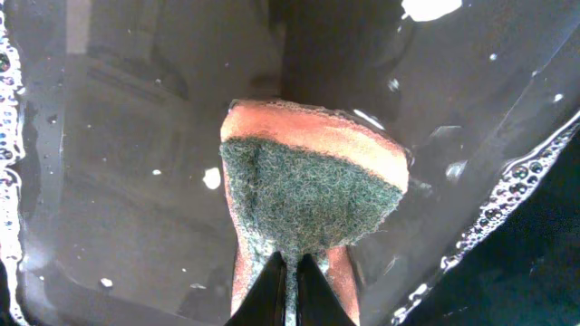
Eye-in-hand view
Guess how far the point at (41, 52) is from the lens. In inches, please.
3.6 in
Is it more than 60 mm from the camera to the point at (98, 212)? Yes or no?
Yes
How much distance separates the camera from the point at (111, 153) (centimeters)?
10.6 cm
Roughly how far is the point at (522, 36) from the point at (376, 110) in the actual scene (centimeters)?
4.0 cm
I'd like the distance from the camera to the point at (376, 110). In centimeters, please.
8.9 cm
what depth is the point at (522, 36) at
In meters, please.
0.076 m
